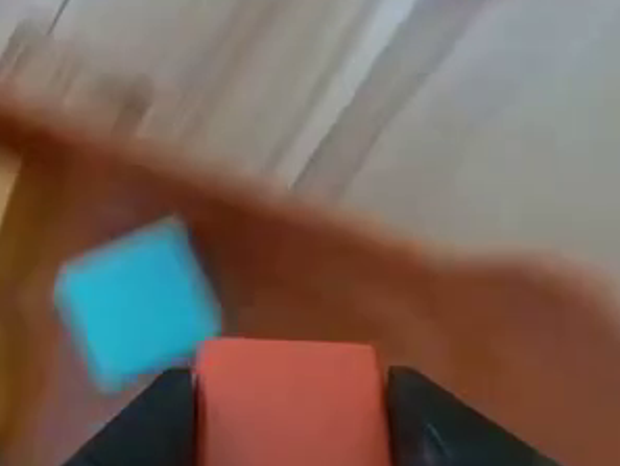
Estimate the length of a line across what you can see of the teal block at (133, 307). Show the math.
Real size: about 3.3 cm
Edge pixels: (74, 333), (202, 277)
Size in pixels = sqrt((202 - 74)^2 + (333 - 277)^2) = 140 px
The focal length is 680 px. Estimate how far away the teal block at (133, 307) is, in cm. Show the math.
Depth = focal length * real size / size in pixels = 680 * 3.3 / 140 = 16.0 cm
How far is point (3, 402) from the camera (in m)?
0.185
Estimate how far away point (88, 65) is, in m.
0.189
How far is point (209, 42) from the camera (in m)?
0.186
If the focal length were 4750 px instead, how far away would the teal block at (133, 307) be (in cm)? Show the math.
Depth = focal length * real size / size in pixels = 4750 * 3.3 / 140 = 112.0 cm
